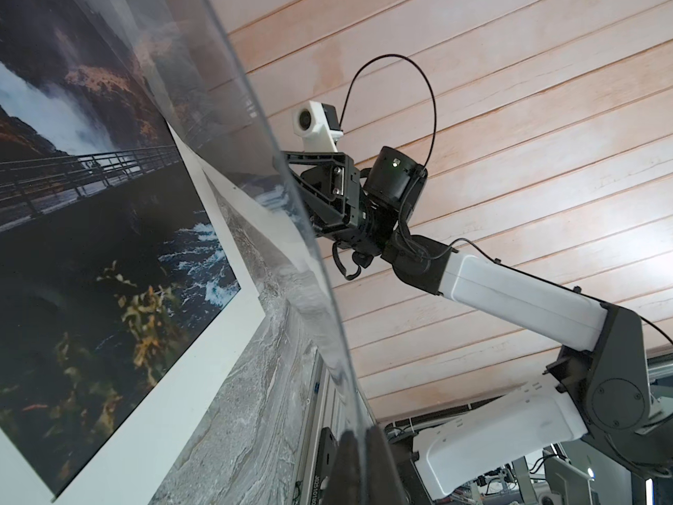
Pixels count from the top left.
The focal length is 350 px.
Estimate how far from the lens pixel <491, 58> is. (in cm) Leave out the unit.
53
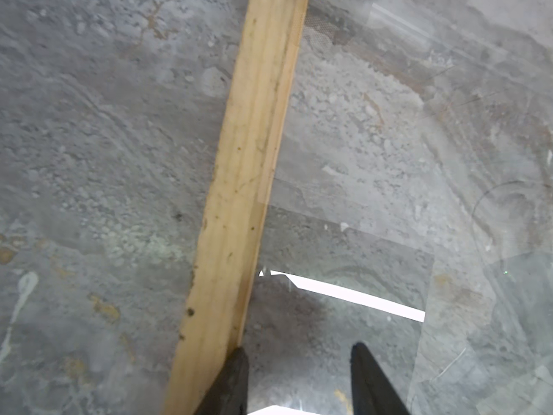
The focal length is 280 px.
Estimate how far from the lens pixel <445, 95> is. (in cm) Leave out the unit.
12
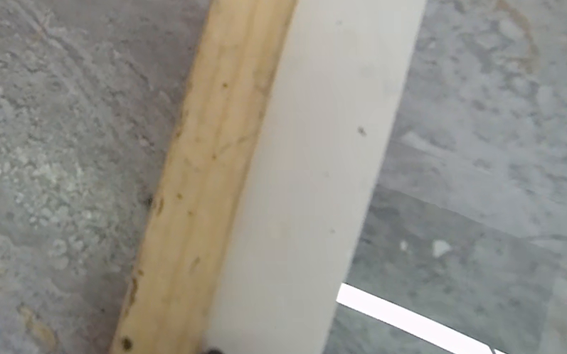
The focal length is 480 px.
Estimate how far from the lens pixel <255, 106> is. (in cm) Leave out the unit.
9
